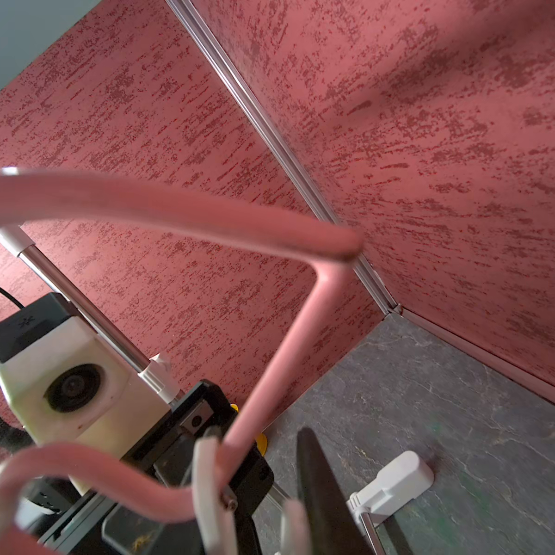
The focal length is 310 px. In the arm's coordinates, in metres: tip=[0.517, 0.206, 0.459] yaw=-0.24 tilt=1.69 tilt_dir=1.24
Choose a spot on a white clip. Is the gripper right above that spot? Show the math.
White clip: pixel (212, 515)
Going straight down, the gripper lands at: (263, 448)
Error right in the picture ≈ -0.003 m
Error up in the picture ≈ -0.025 m
Picture right, in the arm's axes = (cos(yaw), sin(yaw)) = (cos(-0.24), sin(-0.24)) = (0.971, -0.238)
Picture up, in the arm's axes = (-sin(yaw), cos(yaw)) = (0.238, 0.971)
Move = error right × picture right + error up × picture up = -0.003 × (0.971, -0.238) + (-0.025) × (0.238, 0.971) = (-0.009, -0.024) m
New position = tip + move = (0.517, 0.206) + (-0.009, -0.024) = (0.508, 0.182) m
Length of the move = √((-0.009)² + (-0.024)²) = 0.026 m
Lined up (within 0.02 m)? 0.026 ≥ 0.02, so no
